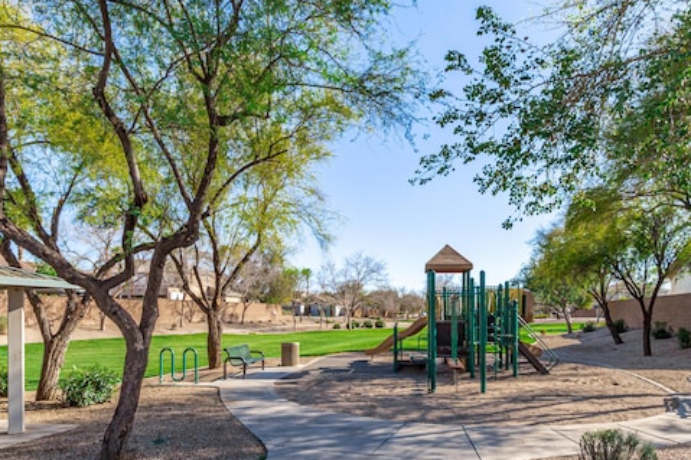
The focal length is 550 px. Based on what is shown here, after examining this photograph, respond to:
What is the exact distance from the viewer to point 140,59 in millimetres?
8457

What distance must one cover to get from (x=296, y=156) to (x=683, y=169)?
910cm

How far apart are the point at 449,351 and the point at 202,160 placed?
8.53m

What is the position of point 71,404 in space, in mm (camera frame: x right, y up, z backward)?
(-5309, -3387, -10958)

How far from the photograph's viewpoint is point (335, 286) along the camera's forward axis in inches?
2608

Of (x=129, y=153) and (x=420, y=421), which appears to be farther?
(x=420, y=421)

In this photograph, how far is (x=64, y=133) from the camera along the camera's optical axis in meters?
10.6

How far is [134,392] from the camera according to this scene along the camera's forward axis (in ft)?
22.6

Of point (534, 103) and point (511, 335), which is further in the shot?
point (511, 335)

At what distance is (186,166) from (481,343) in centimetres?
767

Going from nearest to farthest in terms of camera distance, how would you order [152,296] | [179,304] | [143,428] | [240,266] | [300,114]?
[152,296]
[143,428]
[300,114]
[240,266]
[179,304]

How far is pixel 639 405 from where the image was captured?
9.67 meters

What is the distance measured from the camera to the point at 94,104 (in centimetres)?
916

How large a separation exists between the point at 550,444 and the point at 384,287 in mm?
71048

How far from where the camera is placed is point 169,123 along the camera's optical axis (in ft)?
28.1

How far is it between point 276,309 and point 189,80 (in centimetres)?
5926

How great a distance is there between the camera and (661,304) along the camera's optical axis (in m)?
31.7

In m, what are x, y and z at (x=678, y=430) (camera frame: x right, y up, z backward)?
(4.69, -2.82, -7.58)

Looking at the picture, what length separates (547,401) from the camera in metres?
10.5

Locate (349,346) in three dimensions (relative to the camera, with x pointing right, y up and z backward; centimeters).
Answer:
(26, -625, -2954)

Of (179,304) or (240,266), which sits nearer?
(240,266)

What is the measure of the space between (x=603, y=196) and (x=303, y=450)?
11.1 metres

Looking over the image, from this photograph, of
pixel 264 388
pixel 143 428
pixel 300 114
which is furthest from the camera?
pixel 264 388
